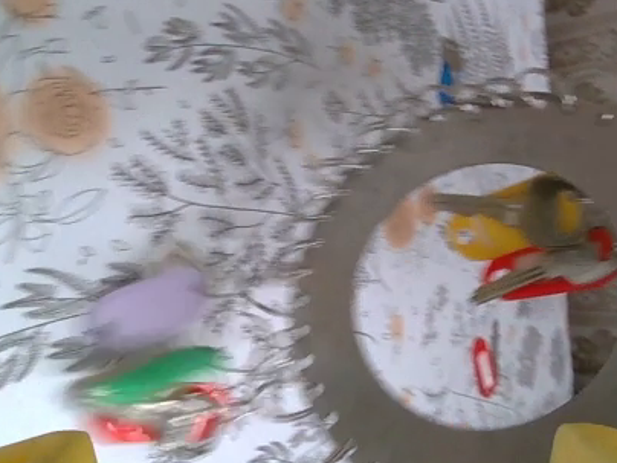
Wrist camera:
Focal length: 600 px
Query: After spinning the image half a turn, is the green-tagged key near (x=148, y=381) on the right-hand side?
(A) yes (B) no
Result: (A)
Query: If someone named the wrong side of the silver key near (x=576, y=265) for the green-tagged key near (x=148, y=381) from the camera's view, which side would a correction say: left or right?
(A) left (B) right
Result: (A)
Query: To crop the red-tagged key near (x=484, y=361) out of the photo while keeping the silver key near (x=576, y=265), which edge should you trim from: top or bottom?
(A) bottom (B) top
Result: (A)
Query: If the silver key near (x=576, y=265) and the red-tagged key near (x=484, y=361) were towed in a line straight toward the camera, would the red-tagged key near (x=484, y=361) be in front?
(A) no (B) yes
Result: (A)
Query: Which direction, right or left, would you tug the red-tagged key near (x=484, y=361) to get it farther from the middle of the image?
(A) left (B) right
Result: (B)
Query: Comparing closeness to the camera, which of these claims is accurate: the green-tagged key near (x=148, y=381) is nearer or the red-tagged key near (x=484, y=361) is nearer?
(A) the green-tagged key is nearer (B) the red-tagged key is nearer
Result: (A)
